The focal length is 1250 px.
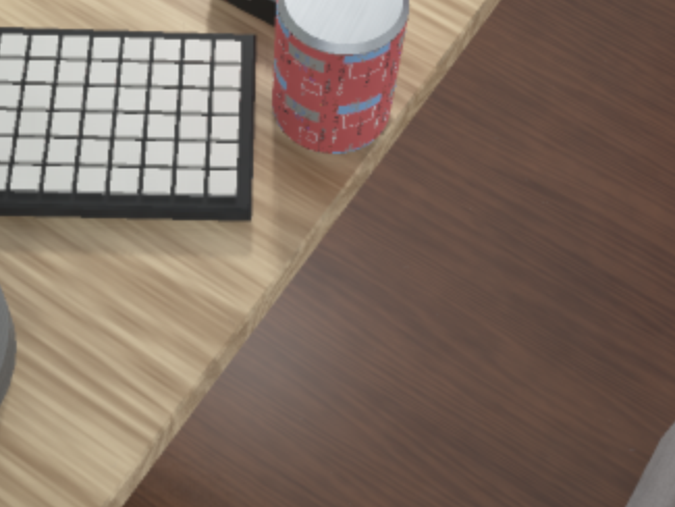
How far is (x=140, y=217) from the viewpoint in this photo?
0.729 m

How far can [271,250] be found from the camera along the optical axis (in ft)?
2.394

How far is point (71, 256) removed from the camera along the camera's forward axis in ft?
2.358

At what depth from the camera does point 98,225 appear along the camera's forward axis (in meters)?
0.729

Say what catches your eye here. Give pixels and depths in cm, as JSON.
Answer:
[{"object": "can", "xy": [337, 50], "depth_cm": 66.7}]

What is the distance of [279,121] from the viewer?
760 mm

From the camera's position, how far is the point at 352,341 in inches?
60.49

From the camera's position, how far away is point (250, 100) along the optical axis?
760mm

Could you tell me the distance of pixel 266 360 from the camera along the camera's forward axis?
1.518m
